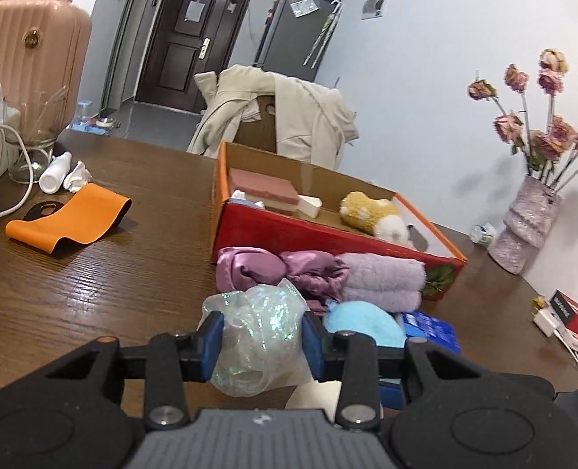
Is there a crinkly iridescent plastic bag in this image? True or false? Answer: True.
Estimate the camera's range to the spot at (87, 361). In millimeters, please. Answer: Roughly 79 mm.
Estimate the camera's range to the spot at (99, 255). In millimeters, please. Answer: Roughly 268 mm.
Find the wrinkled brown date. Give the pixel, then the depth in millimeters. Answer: There isn't a wrinkled brown date in this view.
